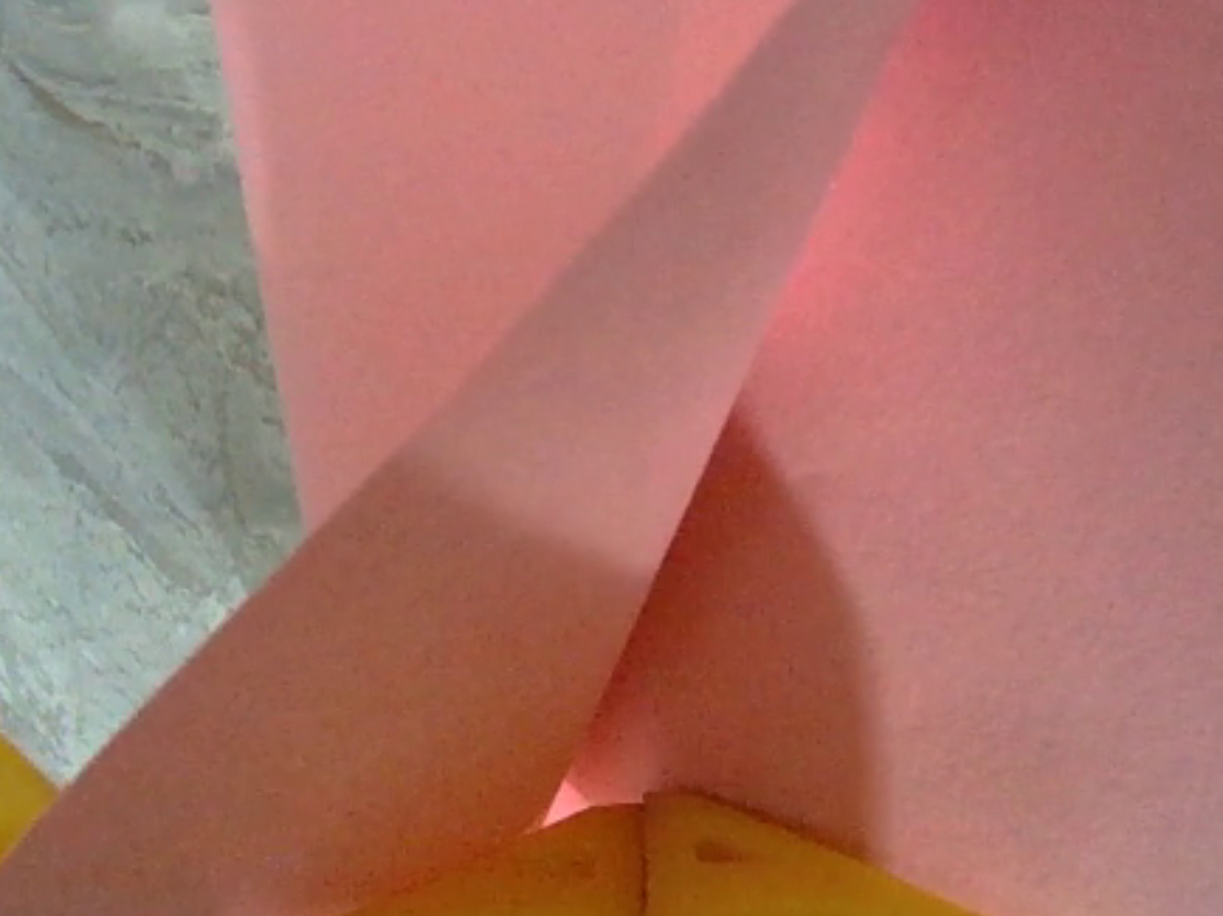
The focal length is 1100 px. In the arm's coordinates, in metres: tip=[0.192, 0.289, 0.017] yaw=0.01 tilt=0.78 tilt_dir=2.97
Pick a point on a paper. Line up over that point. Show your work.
Paper: pixel (1044, 297)
Where the gripper would land: (664, 843)
Gap right in the image ≈ 0.029 m
Gap up in the image ≈ 0.052 m
Image right, in the arm's axes = (cos(yaw), sin(yaw)) = (cos(0.01), sin(0.01)) = (1.000, 0.010)
Image up, in the arm's axes = (-sin(yaw), cos(yaw)) = (-0.010, 1.000)
Move = gap right × image right + gap up × image up = 0.029 × (1.000, 0.010) + 0.052 × (-0.010, 1.000) = (0.028, 0.052) m
Target = tip + move = (0.192, 0.289) + (0.028, 0.052) = (0.220, 0.341) m
Distance to move = √(0.028² + 0.052²) = 0.059 m
Lined up to begin with (within 0.02 m)? 0.059 ≥ 0.02, so no
